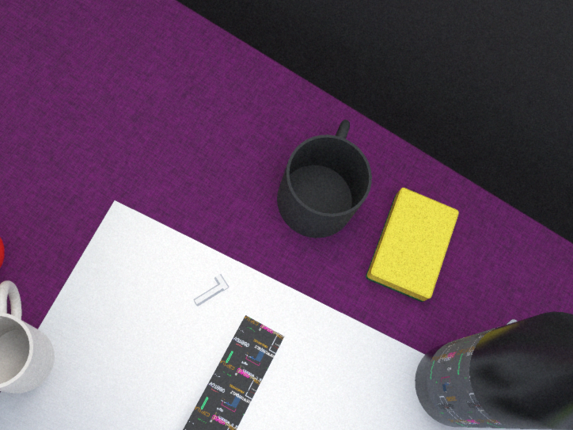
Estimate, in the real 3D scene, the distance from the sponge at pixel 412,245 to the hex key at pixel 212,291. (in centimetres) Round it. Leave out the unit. 22
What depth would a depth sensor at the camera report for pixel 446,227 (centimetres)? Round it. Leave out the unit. 77
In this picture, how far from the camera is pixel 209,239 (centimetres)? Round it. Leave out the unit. 76
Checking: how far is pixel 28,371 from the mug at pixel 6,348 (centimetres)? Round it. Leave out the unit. 10
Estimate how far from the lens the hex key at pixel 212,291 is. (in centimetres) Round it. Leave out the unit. 73
